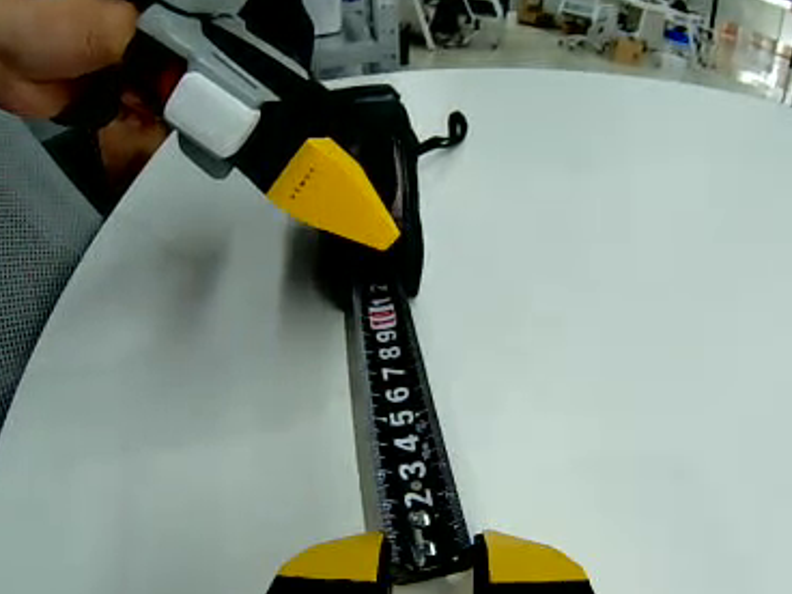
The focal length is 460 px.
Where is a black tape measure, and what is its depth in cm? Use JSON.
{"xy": [412, 487], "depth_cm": 12.4}
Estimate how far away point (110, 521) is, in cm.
12.6
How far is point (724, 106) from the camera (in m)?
0.519
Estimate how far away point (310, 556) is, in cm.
8.5
